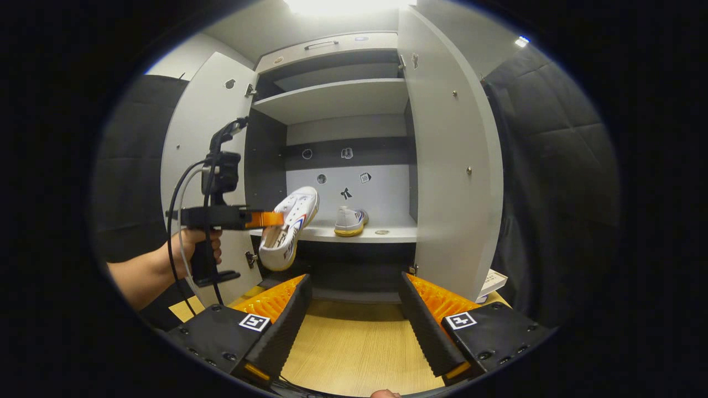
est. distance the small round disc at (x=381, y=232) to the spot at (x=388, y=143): 14.6 inches
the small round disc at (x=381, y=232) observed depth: 16.9 inches
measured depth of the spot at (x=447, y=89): 5.7 inches
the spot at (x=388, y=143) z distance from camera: 23.5 inches
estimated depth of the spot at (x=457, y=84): 4.7 inches
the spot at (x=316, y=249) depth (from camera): 27.4 inches
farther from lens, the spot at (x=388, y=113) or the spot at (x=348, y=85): the spot at (x=388, y=113)
